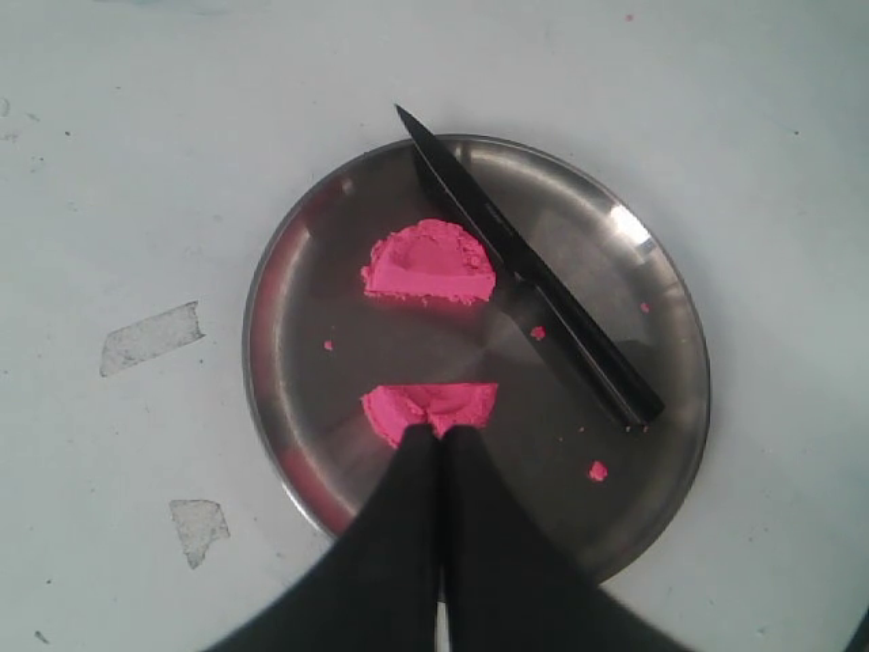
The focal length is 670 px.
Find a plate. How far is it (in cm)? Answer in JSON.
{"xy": [323, 342], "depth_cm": 35.5}
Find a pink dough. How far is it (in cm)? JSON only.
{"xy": [432, 258], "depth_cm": 36.2}
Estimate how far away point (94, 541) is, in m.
0.300
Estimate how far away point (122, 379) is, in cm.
32.7
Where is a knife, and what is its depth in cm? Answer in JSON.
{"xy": [614, 379], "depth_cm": 37.7}
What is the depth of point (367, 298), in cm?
37.0
